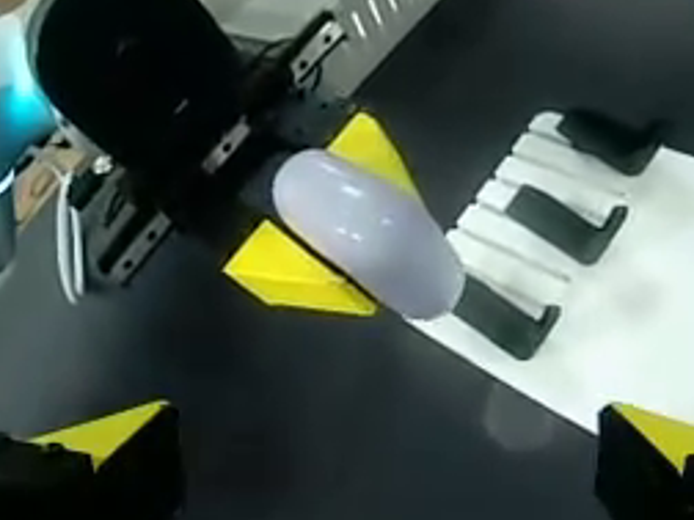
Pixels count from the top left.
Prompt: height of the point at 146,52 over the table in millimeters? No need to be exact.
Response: 194 mm

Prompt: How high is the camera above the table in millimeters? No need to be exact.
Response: 266 mm

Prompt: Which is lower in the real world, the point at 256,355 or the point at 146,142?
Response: The point at 256,355

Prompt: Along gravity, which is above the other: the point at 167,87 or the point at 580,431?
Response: The point at 167,87

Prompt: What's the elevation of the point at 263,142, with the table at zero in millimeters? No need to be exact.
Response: 145 mm

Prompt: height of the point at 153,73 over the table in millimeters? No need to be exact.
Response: 187 mm

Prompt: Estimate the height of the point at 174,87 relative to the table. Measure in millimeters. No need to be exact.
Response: 177 mm

